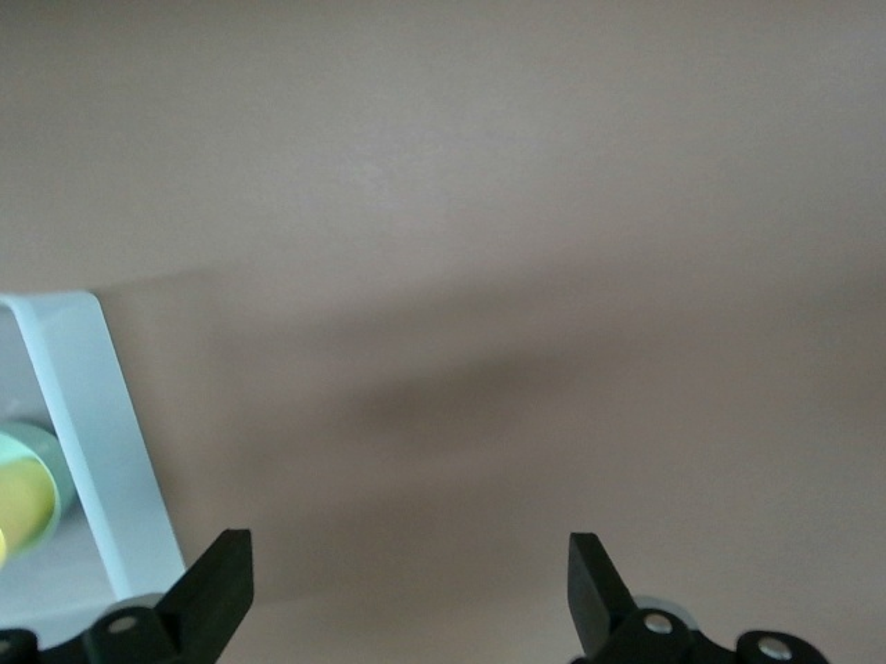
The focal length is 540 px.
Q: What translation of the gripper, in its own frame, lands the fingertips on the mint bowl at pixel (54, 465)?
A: left: 0.326 m, down: 0.072 m, forward: 0.284 m
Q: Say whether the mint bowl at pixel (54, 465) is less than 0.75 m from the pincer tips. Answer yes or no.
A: yes
